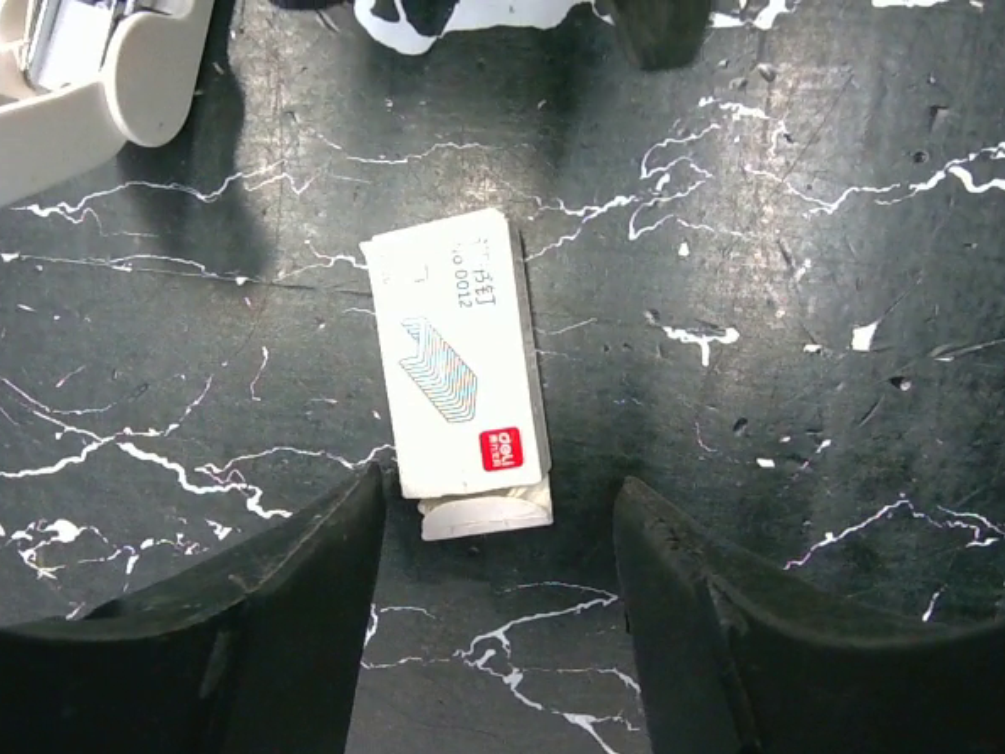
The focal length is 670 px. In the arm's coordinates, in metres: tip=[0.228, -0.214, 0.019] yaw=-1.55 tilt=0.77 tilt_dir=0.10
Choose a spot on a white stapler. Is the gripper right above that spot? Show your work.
White stapler: at (78, 76)
Going straight down, the gripper lands at: (495, 494)
Offset right in the image ≈ -0.082 m
Offset up in the image ≈ 0.086 m
Image right, in the arm's axes = (cos(yaw), sin(yaw)) = (cos(-1.55), sin(-1.55)) = (0.021, -1.000)
Image up, in the arm's axes = (-sin(yaw), cos(yaw)) = (1.000, 0.021)
Move = offset right × image right + offset up × image up = -0.082 × (0.021, -1.000) + 0.086 × (1.000, 0.021) = (0.084, 0.084) m
Goal = tip + move = (0.228, -0.214) + (0.084, 0.084) = (0.312, -0.130) m
Distance to move = √(0.084² + 0.084²) = 0.119 m
Lined up (within 0.02 m)? 0.119 ≥ 0.02, so no
